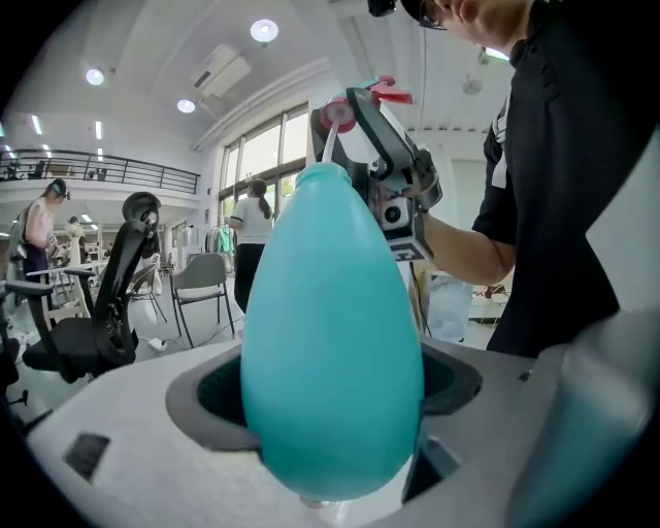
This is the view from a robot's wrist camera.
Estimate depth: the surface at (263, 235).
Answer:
123 centimetres
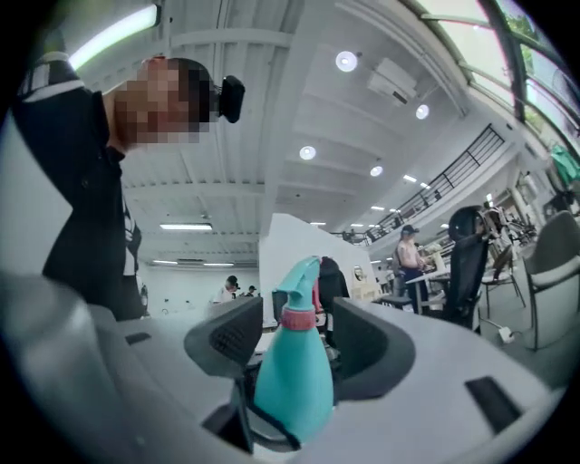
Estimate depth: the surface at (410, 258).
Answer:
160 centimetres
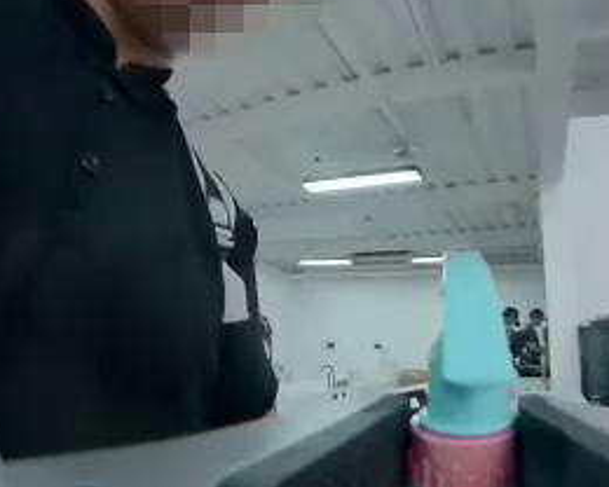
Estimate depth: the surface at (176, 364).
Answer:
37 centimetres
